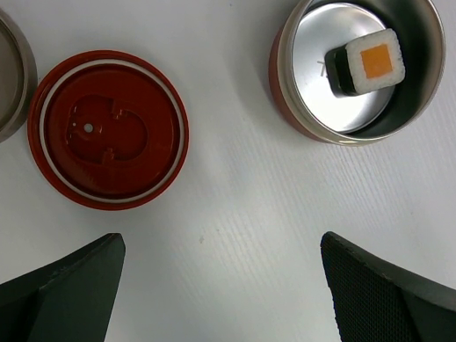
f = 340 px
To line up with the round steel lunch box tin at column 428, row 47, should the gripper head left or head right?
right
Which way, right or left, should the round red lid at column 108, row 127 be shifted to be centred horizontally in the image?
right
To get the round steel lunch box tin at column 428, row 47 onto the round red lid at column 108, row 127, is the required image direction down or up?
down
